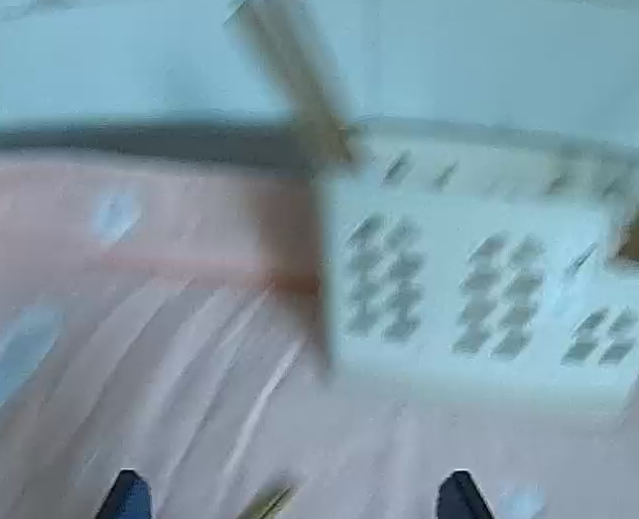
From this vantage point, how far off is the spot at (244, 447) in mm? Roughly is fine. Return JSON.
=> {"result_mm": 328}
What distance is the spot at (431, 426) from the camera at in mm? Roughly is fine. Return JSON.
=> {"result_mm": 338}
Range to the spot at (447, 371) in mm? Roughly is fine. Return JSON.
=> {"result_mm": 336}
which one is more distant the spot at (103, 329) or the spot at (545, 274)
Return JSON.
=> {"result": "spot at (103, 329)"}
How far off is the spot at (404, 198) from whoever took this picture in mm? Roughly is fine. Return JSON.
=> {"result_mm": 291}
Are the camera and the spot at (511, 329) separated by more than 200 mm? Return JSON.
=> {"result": true}
